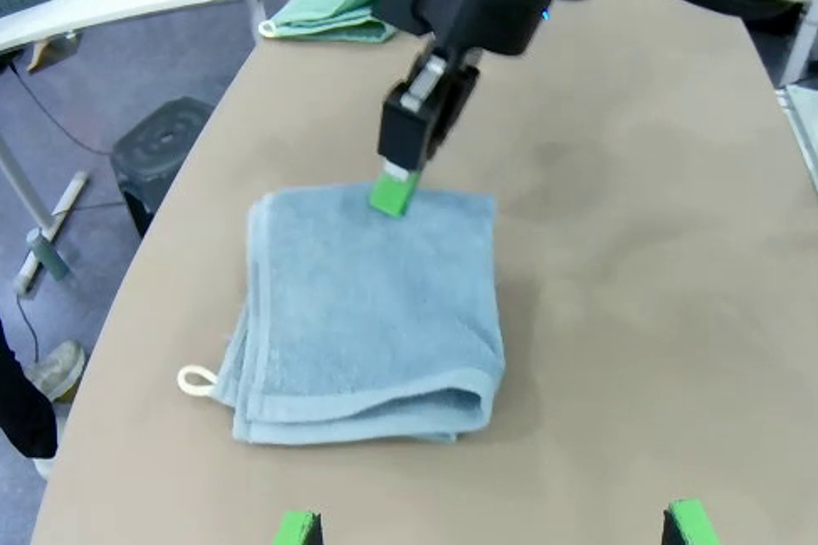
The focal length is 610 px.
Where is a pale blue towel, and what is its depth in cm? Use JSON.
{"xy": [368, 313], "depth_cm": 37.1}
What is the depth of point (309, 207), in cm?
37.8
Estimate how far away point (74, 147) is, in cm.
184.1
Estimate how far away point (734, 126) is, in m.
0.544
